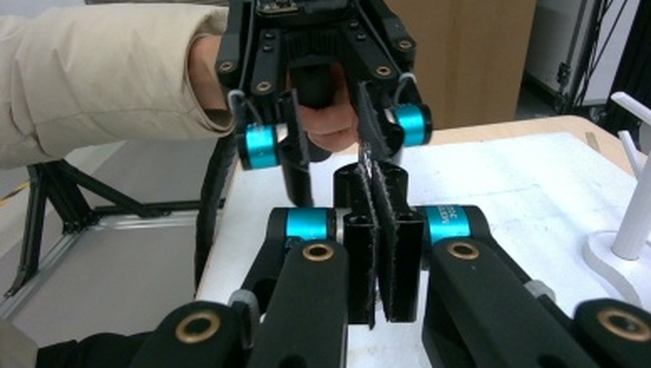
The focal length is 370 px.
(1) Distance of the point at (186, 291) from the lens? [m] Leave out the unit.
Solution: 1.23
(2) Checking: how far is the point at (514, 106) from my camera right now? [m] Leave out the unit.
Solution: 1.95
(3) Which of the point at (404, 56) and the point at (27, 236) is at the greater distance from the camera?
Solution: point at (27, 236)
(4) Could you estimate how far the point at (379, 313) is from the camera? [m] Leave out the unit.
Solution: 0.31
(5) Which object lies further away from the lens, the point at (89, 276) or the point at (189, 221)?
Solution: point at (189, 221)
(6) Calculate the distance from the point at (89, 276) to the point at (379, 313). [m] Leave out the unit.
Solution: 1.40
